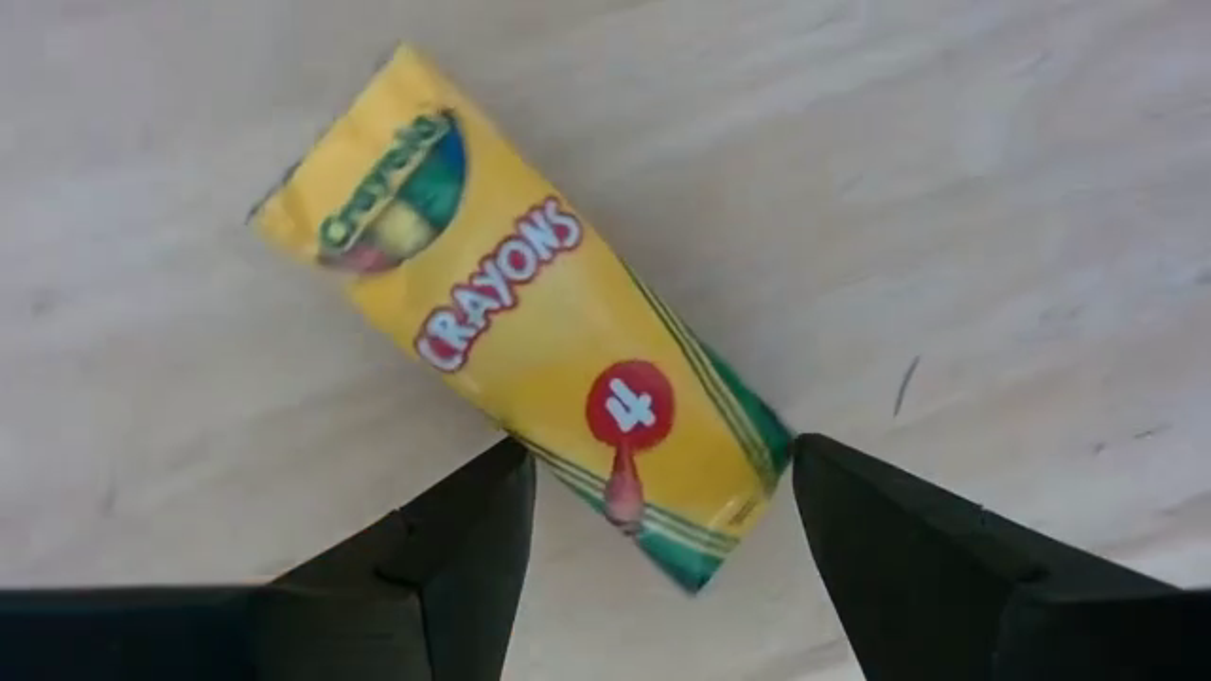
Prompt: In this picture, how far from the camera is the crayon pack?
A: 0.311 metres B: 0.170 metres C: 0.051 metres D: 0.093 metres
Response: D: 0.093 metres

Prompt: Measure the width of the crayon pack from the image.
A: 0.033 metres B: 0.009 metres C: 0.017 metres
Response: A: 0.033 metres

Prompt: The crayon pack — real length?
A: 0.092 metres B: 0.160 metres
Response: A: 0.092 metres

